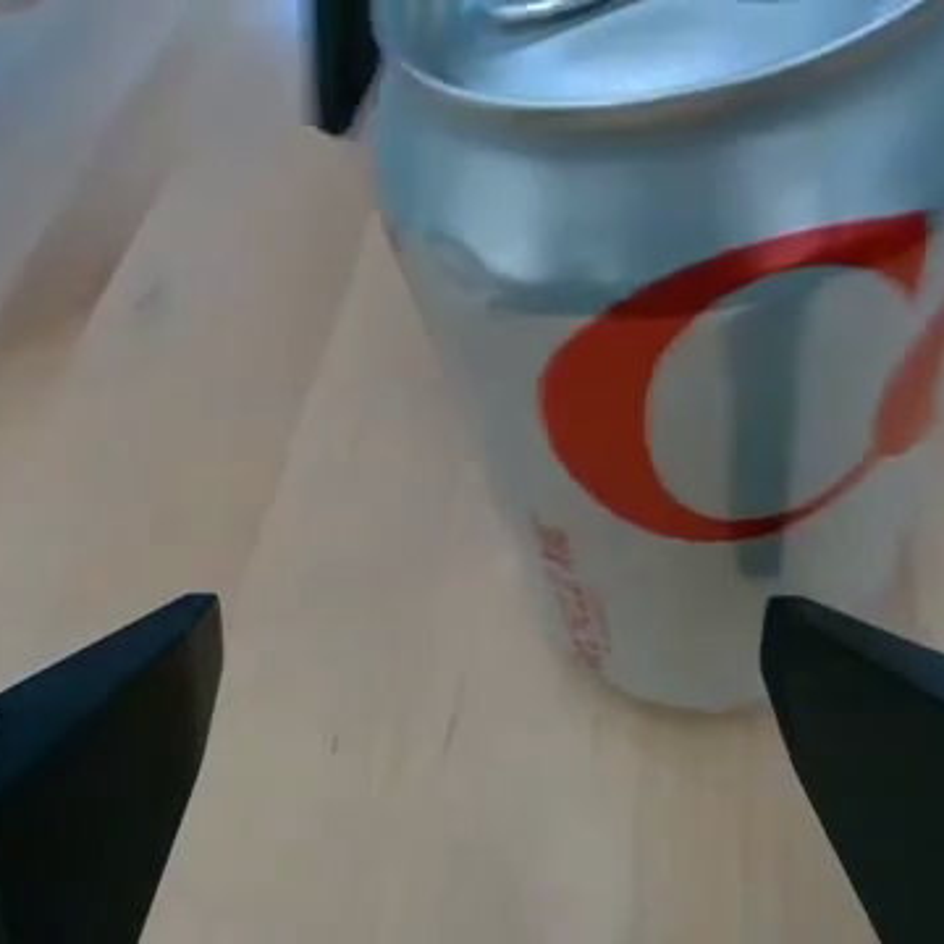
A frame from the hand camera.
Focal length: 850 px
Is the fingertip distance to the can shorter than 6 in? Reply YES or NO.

YES

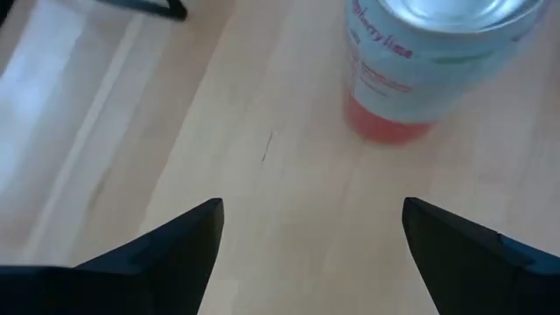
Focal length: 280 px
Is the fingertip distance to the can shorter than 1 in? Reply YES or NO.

NO

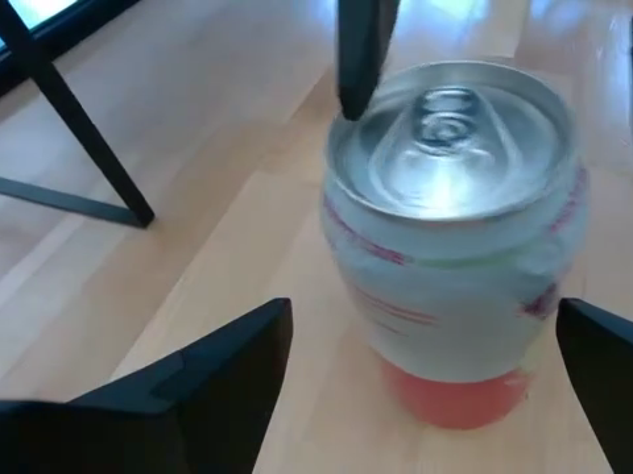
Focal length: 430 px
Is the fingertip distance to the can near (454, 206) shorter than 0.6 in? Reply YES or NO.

NO

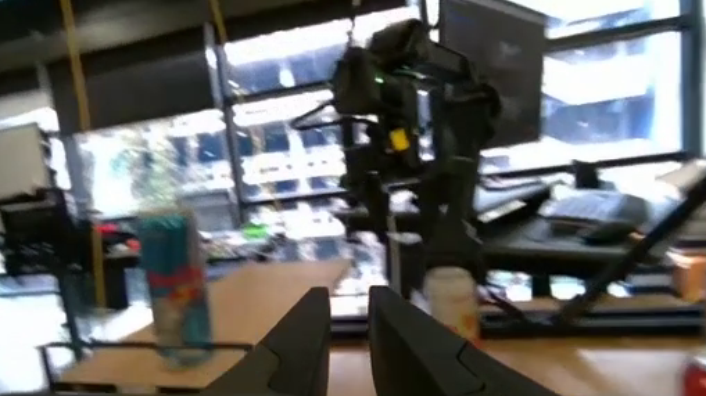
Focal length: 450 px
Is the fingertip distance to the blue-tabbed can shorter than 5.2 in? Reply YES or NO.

NO

